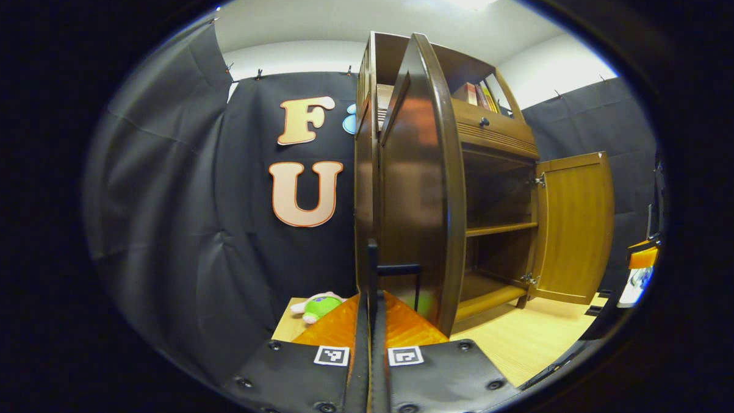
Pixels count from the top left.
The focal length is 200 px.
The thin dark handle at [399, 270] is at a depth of 12.8 centimeters.
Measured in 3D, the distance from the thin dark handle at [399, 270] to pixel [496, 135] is 54.1 centimeters.
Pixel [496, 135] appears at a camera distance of 43.3 centimeters.
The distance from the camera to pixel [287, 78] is 89.9 centimeters.
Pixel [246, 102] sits 81.2 centimeters from the camera.
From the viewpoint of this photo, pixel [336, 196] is 89.0 centimeters away.
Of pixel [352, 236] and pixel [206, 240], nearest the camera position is pixel [206, 240].
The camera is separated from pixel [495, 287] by 58.0 centimeters.
